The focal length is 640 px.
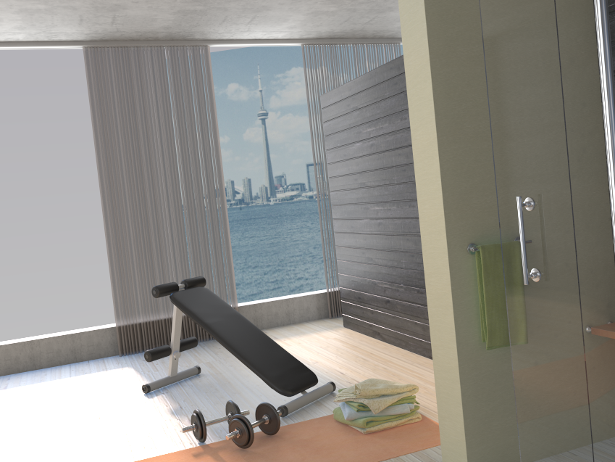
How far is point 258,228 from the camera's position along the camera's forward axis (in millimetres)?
36022

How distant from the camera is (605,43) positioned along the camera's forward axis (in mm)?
1795

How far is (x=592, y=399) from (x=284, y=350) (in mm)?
2394

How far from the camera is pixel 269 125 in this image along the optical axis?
35.5m

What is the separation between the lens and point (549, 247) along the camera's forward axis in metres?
2.09

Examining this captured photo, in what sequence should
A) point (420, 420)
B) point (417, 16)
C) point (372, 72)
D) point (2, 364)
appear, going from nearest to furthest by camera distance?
point (417, 16), point (420, 420), point (372, 72), point (2, 364)

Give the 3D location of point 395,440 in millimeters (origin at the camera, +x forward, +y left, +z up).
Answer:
(3161, -431, -1029)

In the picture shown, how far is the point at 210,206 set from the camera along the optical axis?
601 cm

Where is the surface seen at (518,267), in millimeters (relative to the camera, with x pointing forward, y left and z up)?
(2251, -740, -130)

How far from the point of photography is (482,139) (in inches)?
105

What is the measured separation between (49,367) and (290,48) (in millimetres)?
31553

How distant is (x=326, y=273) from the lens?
6.41 metres

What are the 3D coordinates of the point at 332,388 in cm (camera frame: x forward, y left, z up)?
(401, -16, -98)

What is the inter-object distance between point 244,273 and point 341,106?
31311 millimetres

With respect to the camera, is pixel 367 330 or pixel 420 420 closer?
pixel 420 420

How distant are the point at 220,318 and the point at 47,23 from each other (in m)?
2.69

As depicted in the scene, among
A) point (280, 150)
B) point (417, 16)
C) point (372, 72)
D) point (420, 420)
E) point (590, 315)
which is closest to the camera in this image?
point (590, 315)

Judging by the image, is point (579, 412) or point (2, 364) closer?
point (579, 412)

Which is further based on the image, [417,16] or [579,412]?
[417,16]

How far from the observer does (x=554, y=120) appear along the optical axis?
2.01 meters

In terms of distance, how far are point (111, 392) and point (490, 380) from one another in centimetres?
291

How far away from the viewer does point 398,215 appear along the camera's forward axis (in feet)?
15.6

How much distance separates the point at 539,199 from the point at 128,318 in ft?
14.5
